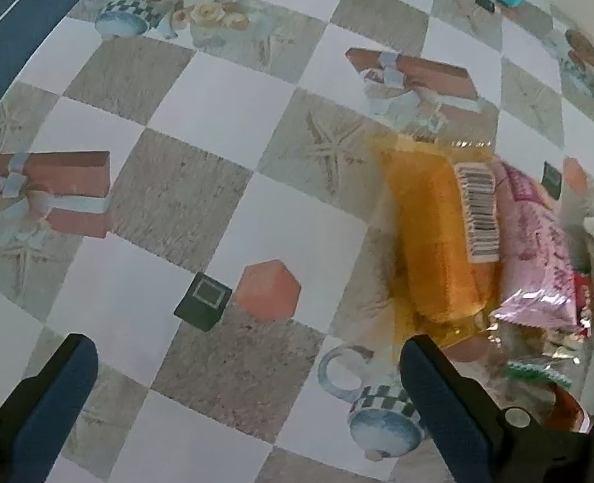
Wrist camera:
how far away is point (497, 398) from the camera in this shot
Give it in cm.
The camera is 19 centimeters from point (497, 398).
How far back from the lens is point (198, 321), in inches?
Around 7 inches.
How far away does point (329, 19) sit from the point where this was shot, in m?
Its depth is about 0.23 meters.
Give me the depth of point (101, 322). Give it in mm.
Somewhere near 167 millimeters.
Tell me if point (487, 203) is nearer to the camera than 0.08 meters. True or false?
false
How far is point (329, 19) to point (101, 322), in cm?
~24 centimeters
